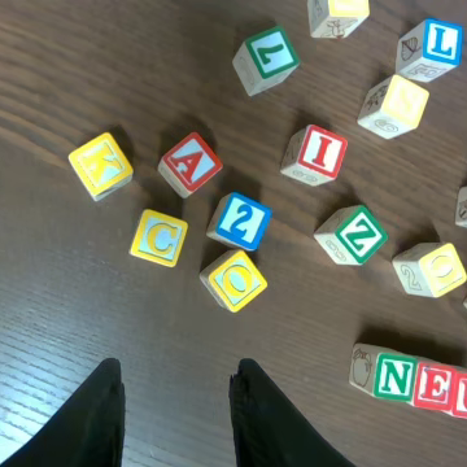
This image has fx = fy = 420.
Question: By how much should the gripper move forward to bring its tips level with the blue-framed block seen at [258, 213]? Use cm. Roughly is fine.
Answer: The blue-framed block seen at [258, 213]: 18cm.

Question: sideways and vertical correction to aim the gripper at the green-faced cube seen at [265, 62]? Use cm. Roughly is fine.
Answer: Go 6cm right and 5cm up.

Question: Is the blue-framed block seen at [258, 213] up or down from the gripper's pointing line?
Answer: Go down.

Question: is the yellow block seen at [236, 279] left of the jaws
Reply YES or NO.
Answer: NO

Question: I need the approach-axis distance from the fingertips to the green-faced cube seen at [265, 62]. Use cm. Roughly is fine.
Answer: Still 23cm.

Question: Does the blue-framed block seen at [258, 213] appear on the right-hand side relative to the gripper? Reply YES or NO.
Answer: YES

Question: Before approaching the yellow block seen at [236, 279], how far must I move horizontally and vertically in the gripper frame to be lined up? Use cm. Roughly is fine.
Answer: It's 4cm right and 7cm down in the gripper's frame.

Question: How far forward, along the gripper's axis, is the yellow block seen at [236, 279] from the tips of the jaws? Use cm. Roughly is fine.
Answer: 16cm along the approach axis.

